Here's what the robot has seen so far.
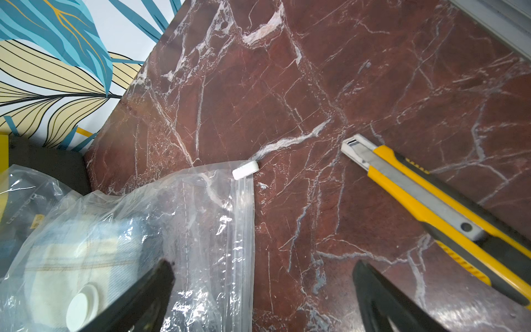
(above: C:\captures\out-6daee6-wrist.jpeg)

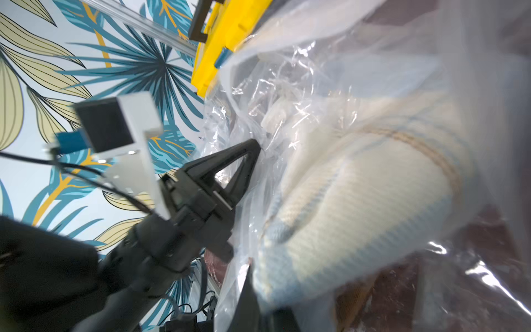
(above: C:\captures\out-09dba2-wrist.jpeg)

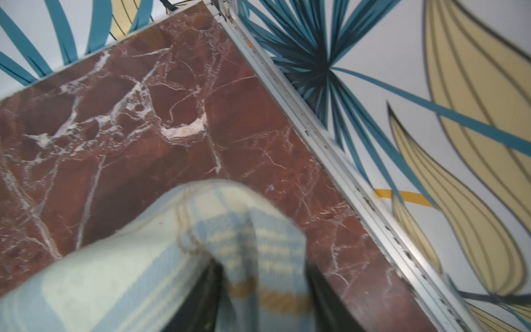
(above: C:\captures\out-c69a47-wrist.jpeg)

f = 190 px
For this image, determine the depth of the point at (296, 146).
25.3 centimetres.
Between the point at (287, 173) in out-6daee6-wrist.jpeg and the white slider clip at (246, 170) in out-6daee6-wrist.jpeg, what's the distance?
5.2 centimetres.
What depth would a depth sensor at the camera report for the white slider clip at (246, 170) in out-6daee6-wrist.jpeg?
23.0 centimetres.
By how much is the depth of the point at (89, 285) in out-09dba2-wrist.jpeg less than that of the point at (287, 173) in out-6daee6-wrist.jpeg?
8.6 centimetres.
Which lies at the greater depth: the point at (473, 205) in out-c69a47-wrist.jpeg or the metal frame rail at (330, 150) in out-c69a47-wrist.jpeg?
The metal frame rail at (330, 150) in out-c69a47-wrist.jpeg.
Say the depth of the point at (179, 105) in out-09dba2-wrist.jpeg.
70.3 centimetres.
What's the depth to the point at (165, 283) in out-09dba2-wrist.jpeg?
15.7 centimetres.
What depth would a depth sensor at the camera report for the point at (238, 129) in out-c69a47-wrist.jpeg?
26.1 centimetres.
